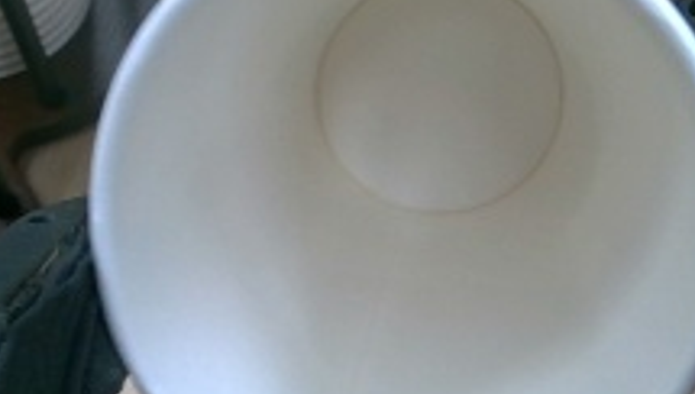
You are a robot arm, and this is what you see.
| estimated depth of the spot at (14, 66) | 21.2 centimetres |
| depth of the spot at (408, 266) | 12.4 centimetres |
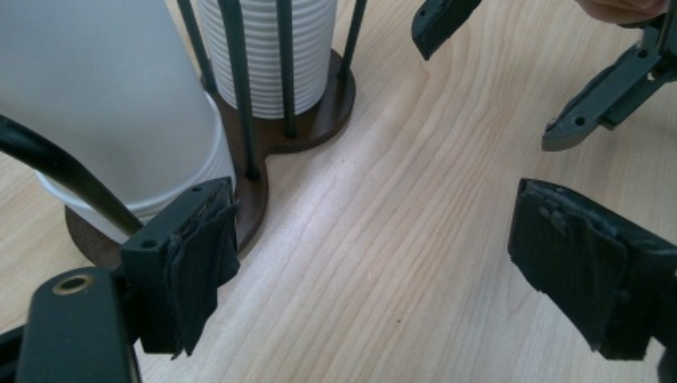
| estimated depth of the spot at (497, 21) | 32.7 centimetres |
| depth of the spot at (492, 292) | 20.1 centimetres |
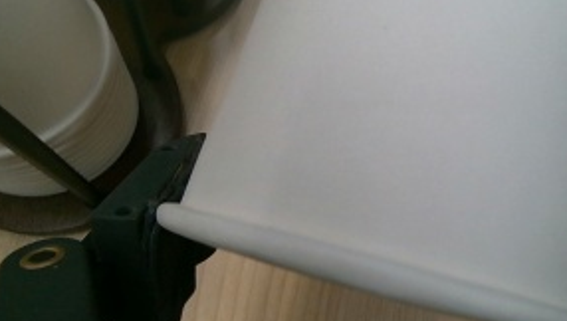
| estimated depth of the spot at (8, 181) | 16.4 centimetres |
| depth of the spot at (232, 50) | 23.1 centimetres |
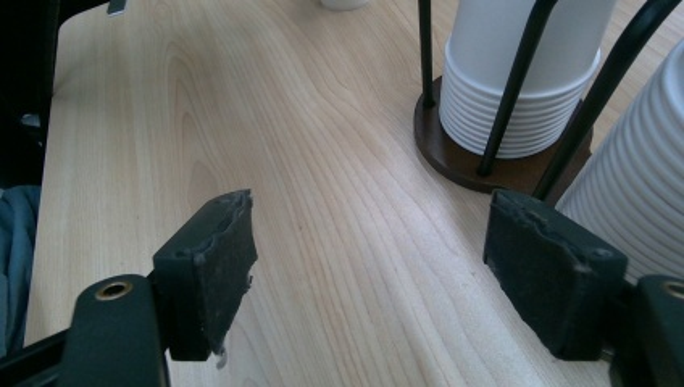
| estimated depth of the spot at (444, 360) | 16.9 centimetres |
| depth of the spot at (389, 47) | 29.9 centimetres |
